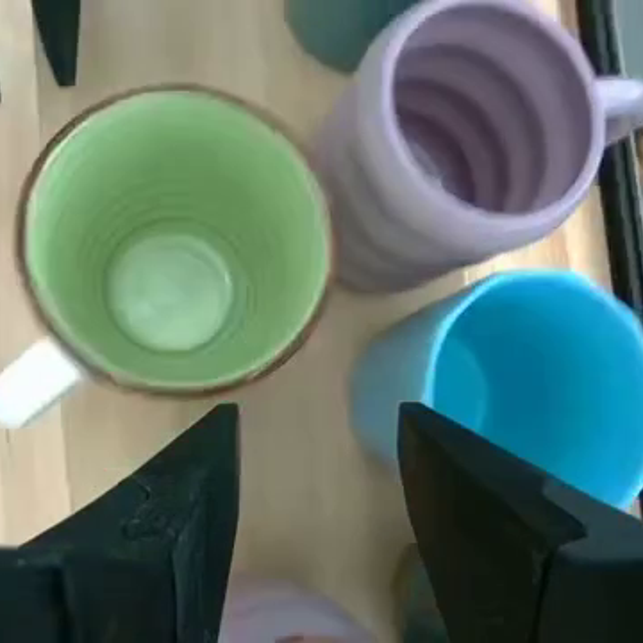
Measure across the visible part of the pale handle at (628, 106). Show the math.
Physical size ~ 1.9 cm
Edge pixels: (623, 79), (633, 130)
Size in the image = sqrt((633 - 623)**2 + (130 - 79)**2) = 52 px
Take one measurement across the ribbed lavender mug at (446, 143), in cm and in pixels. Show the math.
Physical size ~ 8.0 cm
Edge pixels: (359, 70), (551, 230)
Size in the image = sqrt((551 - 359)**2 + (230 - 70)**2) = 250 px
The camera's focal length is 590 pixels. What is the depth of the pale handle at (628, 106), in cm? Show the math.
Depth = focal length * physical size / size in the image = 590 * 1.9 / 52 = 21.6 cm
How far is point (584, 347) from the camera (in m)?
0.21
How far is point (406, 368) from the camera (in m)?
0.20
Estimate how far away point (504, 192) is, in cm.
21.8
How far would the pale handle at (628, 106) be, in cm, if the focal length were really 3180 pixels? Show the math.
Depth = focal length * physical size / size in the image = 3180 * 1.9 / 52 = 116.2 cm
